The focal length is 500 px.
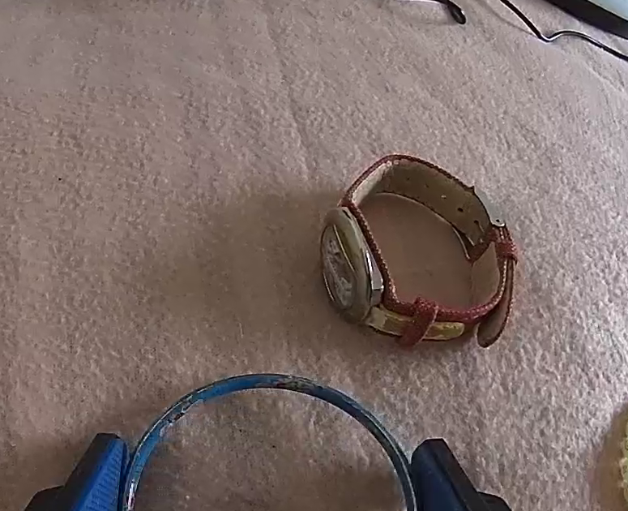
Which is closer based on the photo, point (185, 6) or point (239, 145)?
point (239, 145)

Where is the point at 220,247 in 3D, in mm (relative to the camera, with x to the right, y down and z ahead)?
(-27, -2, 145)

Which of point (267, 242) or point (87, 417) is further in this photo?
point (267, 242)

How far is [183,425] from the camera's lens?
115 millimetres

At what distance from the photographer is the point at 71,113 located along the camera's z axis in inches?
6.55

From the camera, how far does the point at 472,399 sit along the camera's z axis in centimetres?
13.3

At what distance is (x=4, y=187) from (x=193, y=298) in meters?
0.079

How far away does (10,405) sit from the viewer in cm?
10.7

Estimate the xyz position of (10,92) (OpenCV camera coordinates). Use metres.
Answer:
(-0.120, -0.070, 0.169)

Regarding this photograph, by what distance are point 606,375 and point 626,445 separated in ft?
0.083

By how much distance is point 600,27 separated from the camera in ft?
1.056

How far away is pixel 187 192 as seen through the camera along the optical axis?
0.154 metres

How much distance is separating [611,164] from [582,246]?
0.073 meters

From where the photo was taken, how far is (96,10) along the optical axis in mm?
209

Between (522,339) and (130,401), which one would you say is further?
(522,339)

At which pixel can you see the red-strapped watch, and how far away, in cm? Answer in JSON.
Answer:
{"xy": [415, 263], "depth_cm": 15.3}

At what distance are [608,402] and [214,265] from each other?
5.32 inches

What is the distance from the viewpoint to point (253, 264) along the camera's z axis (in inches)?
5.67
